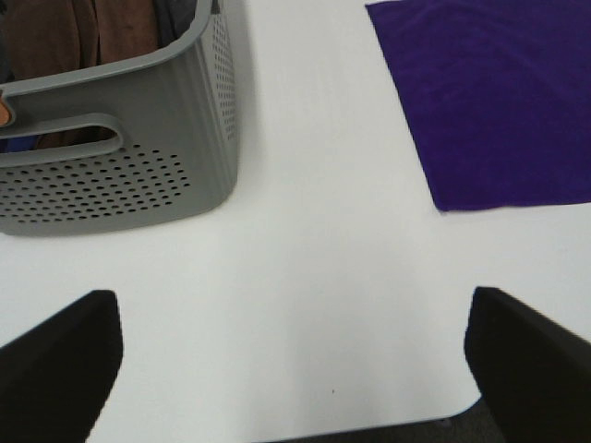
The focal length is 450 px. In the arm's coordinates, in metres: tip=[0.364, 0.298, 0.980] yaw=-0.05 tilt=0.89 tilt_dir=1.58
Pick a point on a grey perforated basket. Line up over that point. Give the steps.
Grey perforated basket: pixel (112, 175)
Spot straight below the gripper: (310, 414)
Gap right in the image ≈ -0.144 m
Gap up in the image ≈ 0.155 m
Image right, in the arm's axes = (cos(yaw), sin(yaw)) = (cos(-0.05), sin(-0.05)) = (0.999, -0.050)
Image up, in the arm's axes = (-sin(yaw), cos(yaw)) = (0.050, 0.999)
Move = gap right · image right + gap up · image up = -0.144 · (0.999, -0.050) + 0.155 · (0.050, 0.999) = (-0.136, 0.162) m
Target = tip + move = (0.364, 0.298) + (-0.136, 0.162) = (0.228, 0.460) m
Length of the move = √((-0.136)² + 0.162²) = 0.212 m
Lined up to begin with (within 0.02 m)? 0.212 ≥ 0.02, so no
